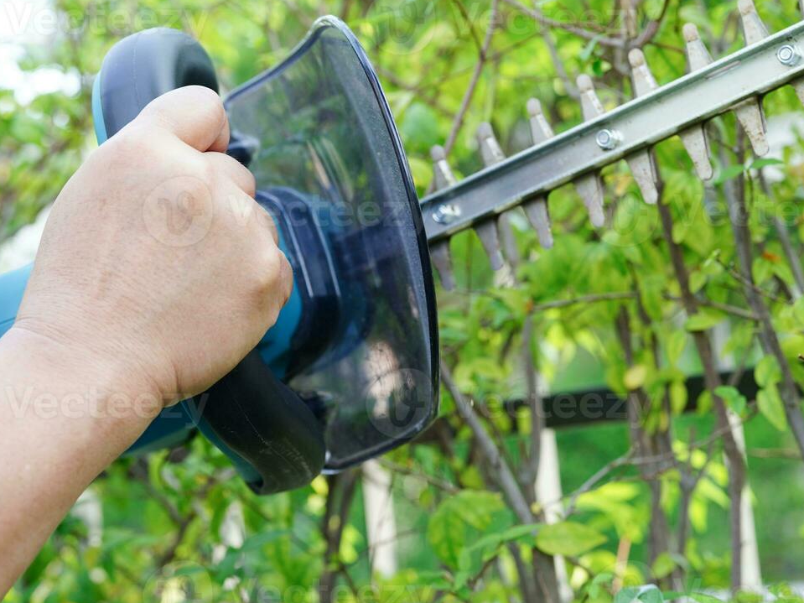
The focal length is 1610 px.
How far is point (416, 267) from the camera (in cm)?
57.2
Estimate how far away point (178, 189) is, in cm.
50.9
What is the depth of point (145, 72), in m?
0.563
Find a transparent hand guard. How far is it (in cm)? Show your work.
Location: (358, 245)
Edge pixels: (309, 31), (387, 449)
Apparent span = sqrt((387 - 309)^2 + (449 - 31)^2) = 425 px
Actual span: about 16.2 cm
Depth = focal length * actual span / apparent span = 1610 * 16.2 / 425 = 61.4 cm
